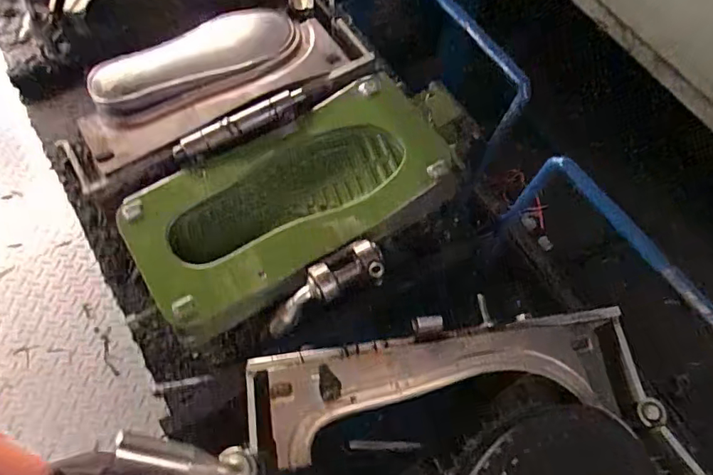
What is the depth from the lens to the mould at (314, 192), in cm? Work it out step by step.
Edges: (144, 280), (468, 118)
True size across the view ≈ 41.0 cm
Apparent size = √((468 - 144)² + (280 - 118)²) = 362 px
Focal length ≈ 500 px
Depth = focal length · true size / apparent size = 500 · 41.0 / 362 = 56.6 cm
